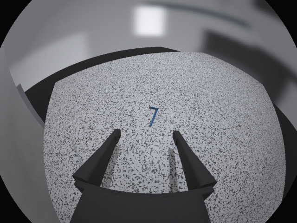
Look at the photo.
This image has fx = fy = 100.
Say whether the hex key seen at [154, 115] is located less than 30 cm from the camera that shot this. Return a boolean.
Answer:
True
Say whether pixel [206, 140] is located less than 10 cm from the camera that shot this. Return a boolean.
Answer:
False
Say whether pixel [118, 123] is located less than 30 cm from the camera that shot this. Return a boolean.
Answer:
True
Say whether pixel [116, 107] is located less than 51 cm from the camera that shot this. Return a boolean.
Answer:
True
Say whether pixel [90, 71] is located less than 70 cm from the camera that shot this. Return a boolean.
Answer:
True
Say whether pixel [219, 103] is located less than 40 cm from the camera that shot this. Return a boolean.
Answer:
True
